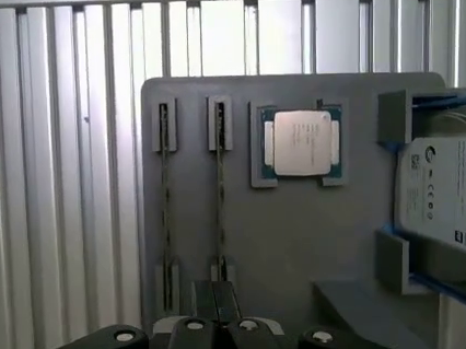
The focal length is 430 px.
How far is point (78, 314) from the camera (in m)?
0.316
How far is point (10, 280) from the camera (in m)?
0.314
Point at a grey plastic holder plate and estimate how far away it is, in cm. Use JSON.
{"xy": [296, 232], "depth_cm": 29.9}
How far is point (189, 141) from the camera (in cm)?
29.6
